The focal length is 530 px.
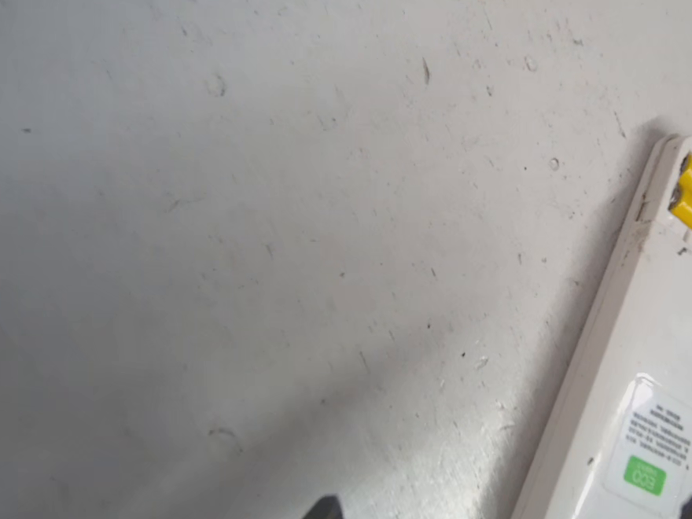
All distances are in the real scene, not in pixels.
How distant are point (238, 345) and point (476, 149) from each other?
0.079 metres

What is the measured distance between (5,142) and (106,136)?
0.017 m

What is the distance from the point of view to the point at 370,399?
0.471 ft

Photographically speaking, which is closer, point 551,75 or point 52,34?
point 52,34

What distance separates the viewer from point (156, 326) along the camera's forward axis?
0.446 ft

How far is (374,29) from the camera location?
145 millimetres

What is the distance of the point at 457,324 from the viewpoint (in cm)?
14.8

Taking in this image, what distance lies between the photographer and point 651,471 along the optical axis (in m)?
0.143

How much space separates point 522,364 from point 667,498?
5.8 cm

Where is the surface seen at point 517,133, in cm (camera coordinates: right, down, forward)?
(5.2, -3.5, 15.2)

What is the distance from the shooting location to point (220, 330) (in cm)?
13.8

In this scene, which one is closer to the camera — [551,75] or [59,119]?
[59,119]

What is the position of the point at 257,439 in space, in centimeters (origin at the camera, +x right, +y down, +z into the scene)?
(-1.8, 4.0, 13.9)

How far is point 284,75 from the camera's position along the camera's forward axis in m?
0.141

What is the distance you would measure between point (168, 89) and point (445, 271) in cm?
7.9

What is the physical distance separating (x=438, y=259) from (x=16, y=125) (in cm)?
9.7

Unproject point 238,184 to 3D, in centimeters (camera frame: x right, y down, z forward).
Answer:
(-2.3, -1.7, 13.9)

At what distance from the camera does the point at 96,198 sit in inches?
5.30

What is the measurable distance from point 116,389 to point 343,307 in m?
0.050

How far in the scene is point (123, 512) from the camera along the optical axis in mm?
135
